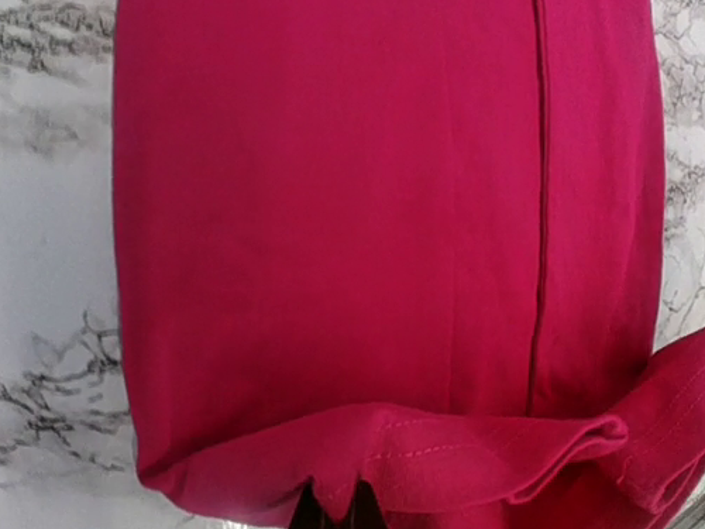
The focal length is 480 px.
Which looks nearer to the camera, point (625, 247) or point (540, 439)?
point (540, 439)

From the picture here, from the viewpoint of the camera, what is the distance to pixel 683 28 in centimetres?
22.9

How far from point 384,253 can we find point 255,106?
0.203 ft

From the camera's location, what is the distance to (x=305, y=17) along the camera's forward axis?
0.13 meters

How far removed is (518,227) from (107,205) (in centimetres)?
14.5

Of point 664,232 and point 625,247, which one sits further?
point 664,232

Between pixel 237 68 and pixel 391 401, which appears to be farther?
pixel 391 401

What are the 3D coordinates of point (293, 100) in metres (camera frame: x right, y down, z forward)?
(-0.017, -0.049, 0.136)

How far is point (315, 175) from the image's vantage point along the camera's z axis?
0.14 meters

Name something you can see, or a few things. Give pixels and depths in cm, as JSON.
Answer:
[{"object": "garment", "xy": [382, 189], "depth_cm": 15.2}]

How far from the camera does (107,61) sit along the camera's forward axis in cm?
11.6

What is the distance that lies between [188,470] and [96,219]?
79 millimetres

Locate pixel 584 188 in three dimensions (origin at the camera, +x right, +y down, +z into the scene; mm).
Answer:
(102, -33, 191)

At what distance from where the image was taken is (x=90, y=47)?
0.370 feet

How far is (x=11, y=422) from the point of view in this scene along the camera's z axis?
0.376 ft

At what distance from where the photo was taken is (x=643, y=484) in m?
0.12

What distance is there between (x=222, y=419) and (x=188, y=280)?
4.4 centimetres

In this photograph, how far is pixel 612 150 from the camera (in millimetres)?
194
